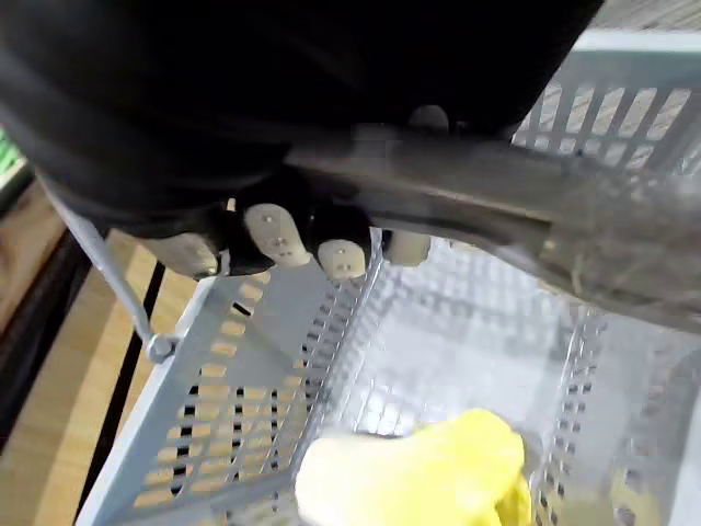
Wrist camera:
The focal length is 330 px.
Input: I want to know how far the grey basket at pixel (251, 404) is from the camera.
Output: 26.5 cm
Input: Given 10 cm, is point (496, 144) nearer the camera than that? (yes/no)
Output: yes
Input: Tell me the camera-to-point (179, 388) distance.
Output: 20.1 cm
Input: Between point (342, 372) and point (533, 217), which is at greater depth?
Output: point (342, 372)
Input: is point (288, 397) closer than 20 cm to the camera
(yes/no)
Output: no
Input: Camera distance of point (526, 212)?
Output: 6.4 cm
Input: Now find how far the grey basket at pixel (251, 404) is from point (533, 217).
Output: 25.6 cm
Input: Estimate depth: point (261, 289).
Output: 25.0 cm
